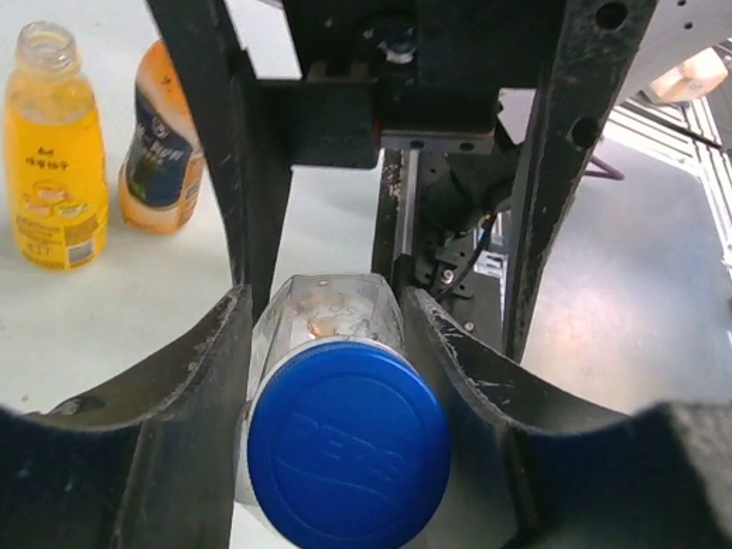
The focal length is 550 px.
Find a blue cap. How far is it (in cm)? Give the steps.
Location: (348, 453)
Opposite edges: (248, 451), (448, 451)
Span in pixels = 448 - 248 = 200 px
Real span ≈ 3.3 cm
Distance = focal length * real span / span in pixels = 550 * 3.3 / 200 = 9.1 cm
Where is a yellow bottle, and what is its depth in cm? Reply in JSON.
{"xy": [58, 193], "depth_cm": 35.4}
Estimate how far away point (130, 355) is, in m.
0.433
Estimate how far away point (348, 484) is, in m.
0.090
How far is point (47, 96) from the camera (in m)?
0.302
